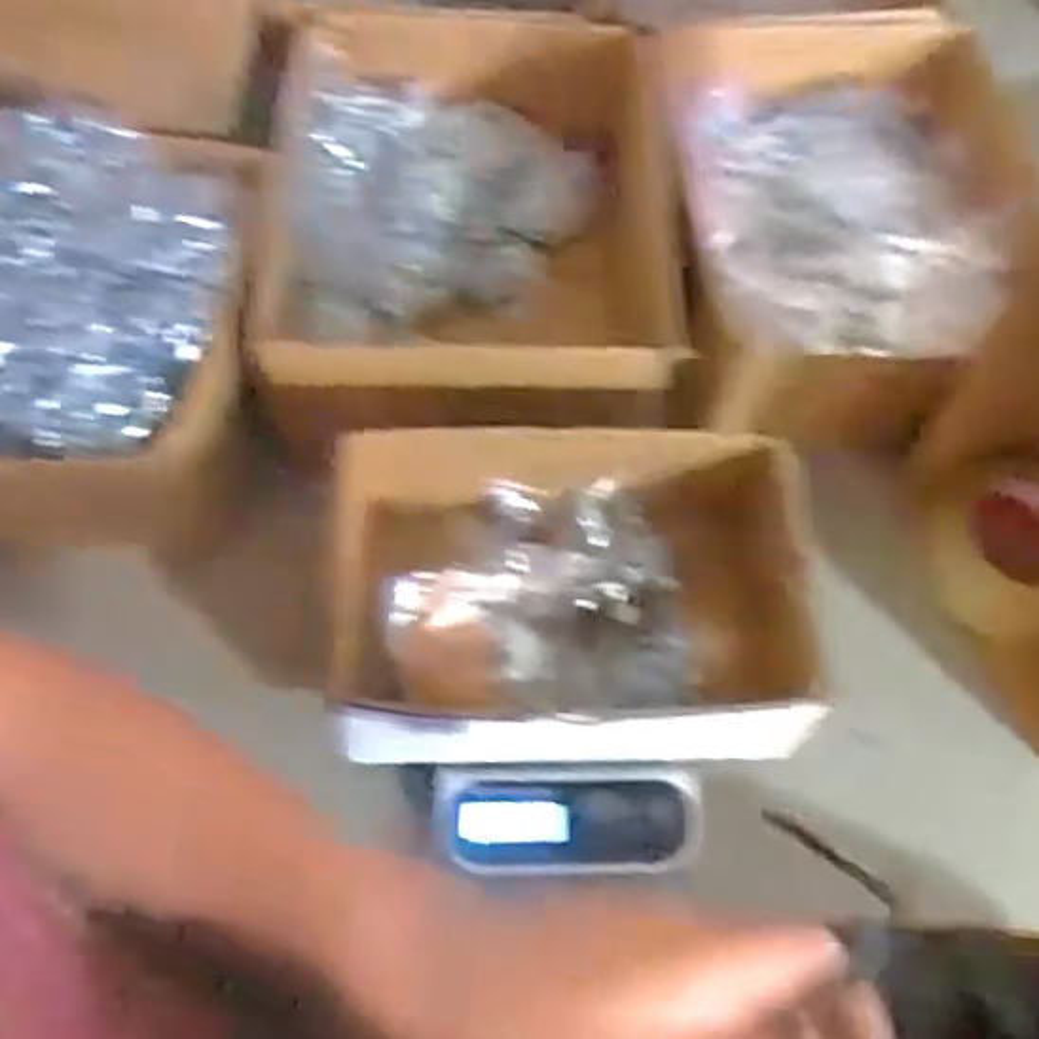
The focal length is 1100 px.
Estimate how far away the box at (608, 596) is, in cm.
63.0
